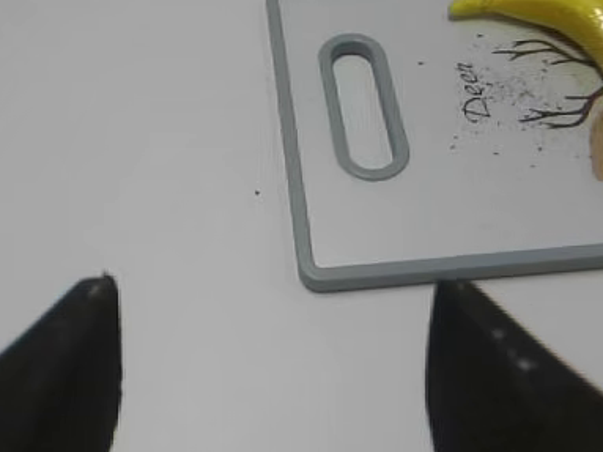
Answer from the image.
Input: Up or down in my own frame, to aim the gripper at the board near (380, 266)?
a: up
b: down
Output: b
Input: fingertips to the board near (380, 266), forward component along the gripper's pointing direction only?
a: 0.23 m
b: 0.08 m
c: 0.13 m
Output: a
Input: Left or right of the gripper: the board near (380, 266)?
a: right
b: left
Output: a
